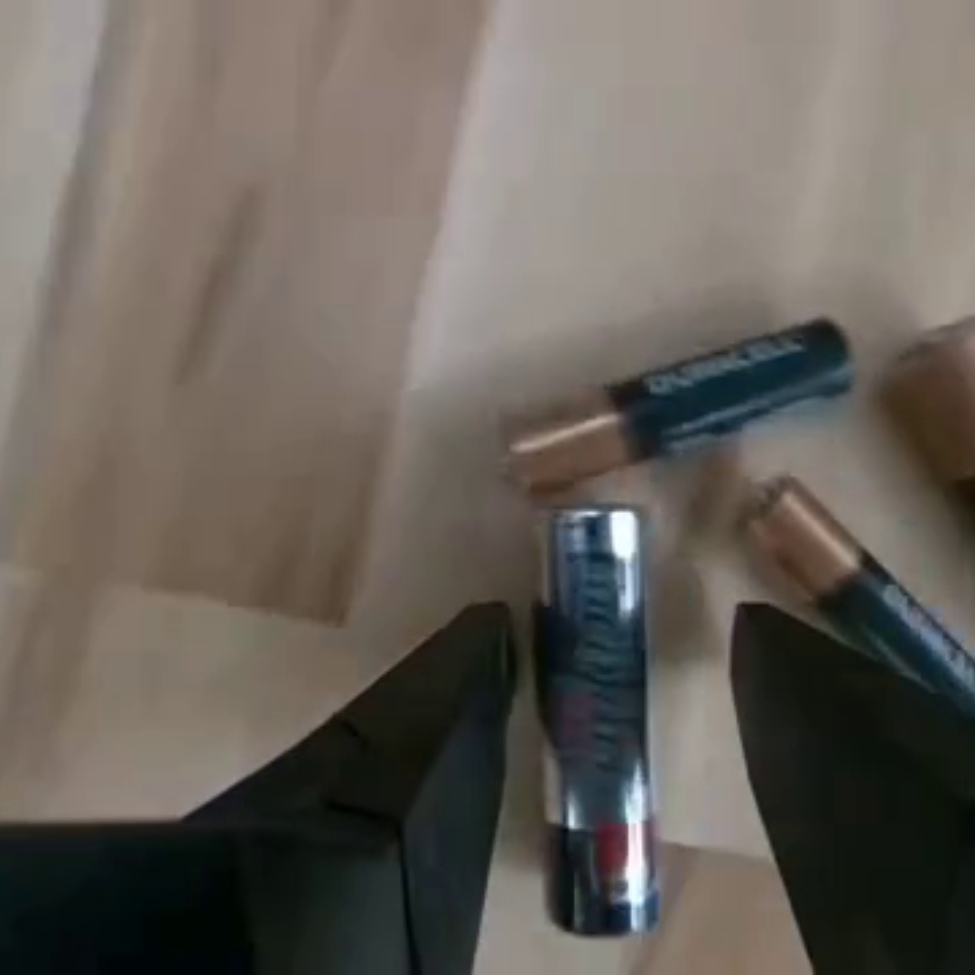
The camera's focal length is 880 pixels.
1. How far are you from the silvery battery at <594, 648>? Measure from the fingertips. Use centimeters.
0.9 centimeters
